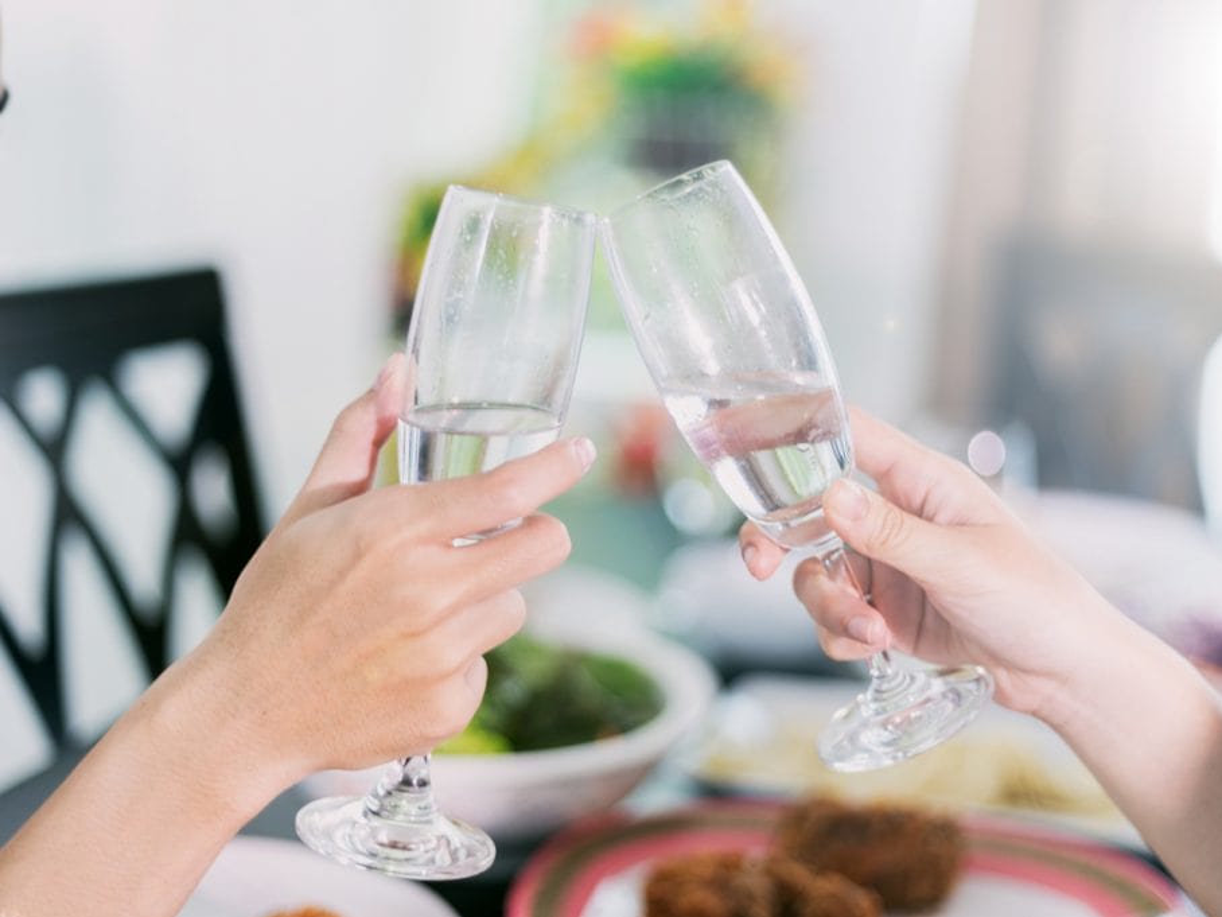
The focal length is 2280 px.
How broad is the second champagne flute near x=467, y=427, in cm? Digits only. 5
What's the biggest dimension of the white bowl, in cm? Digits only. 18
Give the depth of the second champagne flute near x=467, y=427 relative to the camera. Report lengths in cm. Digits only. 80
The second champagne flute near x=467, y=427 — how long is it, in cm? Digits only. 24
